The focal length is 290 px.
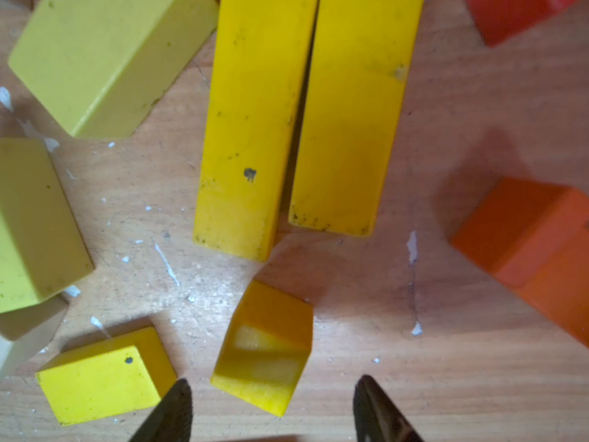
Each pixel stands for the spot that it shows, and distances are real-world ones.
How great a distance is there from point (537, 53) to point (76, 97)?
148mm

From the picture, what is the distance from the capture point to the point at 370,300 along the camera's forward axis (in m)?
0.12

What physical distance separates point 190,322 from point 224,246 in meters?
0.05

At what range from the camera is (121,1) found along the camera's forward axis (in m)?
0.08

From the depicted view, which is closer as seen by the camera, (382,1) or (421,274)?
(382,1)

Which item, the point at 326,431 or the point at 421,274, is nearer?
the point at 421,274

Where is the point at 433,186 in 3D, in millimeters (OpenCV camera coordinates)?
(51, -12, 112)

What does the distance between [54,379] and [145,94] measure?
0.13 metres

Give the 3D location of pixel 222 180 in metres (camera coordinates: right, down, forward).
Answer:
(-0.026, -0.014, 0.104)

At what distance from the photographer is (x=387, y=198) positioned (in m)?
0.12

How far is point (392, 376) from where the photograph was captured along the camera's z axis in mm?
130

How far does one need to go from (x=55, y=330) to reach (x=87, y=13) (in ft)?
0.45

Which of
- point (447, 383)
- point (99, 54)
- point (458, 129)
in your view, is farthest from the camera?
point (447, 383)

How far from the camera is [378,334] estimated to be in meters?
0.13

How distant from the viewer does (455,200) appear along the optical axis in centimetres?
11.3

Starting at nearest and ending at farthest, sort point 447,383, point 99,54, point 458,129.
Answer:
point 99,54 < point 458,129 < point 447,383

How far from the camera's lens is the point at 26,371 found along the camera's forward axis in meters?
0.15

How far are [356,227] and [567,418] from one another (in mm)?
121

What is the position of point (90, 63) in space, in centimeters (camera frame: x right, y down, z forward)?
(-6.1, -4.4, 8.5)

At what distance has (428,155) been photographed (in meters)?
0.11

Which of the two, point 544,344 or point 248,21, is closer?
point 248,21

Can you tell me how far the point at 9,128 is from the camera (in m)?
0.12

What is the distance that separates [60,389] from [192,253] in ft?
0.30
